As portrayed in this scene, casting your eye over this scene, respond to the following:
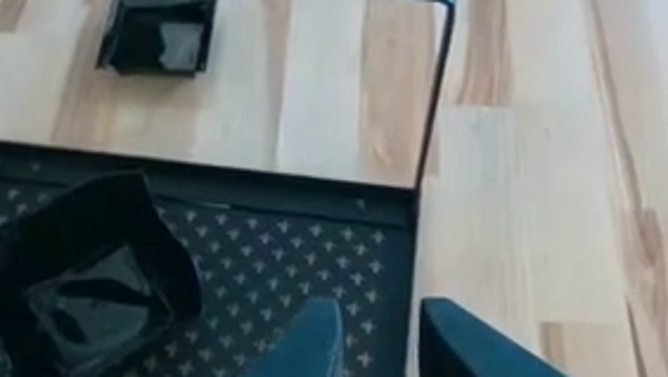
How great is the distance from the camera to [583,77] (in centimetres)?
44.8

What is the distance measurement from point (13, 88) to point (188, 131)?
108 millimetres

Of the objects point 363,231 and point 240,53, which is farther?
point 240,53

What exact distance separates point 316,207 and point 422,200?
2.18 inches

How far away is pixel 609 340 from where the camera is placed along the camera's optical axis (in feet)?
1.179

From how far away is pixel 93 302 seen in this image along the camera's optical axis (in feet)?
1.186

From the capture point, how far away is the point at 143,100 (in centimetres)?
43.5

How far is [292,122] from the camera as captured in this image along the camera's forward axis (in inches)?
16.83

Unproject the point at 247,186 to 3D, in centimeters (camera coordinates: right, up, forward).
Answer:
(-4.5, 0.1, 40.3)

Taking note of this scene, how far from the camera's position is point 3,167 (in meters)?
0.407

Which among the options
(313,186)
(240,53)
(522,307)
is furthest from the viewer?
(240,53)

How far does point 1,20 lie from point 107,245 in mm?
184

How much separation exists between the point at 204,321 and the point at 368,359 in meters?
0.079

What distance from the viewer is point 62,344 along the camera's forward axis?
0.349 m

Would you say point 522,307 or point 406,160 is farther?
point 406,160

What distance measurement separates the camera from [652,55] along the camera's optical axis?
18.01 inches

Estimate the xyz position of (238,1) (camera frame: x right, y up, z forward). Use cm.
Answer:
(-5.9, 11.5, 47.9)

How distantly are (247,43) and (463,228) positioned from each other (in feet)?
0.564

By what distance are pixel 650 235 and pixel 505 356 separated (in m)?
0.335

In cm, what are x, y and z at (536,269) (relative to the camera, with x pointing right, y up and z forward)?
(10.0, -4.0, 37.9)

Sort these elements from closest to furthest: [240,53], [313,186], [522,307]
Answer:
[522,307] → [313,186] → [240,53]

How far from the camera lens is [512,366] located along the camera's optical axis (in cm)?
8.3

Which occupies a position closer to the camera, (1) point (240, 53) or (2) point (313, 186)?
(2) point (313, 186)
